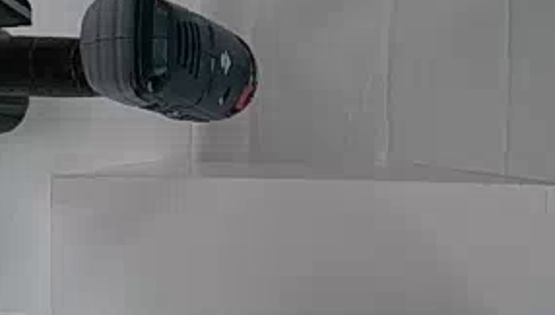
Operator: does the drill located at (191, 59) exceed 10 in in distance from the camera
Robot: no
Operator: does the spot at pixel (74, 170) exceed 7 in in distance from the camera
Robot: yes
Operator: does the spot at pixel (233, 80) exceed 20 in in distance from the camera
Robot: no
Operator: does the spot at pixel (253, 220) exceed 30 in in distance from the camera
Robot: no
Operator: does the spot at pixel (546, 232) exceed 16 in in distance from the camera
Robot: no
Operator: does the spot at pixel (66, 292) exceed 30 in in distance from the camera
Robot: no
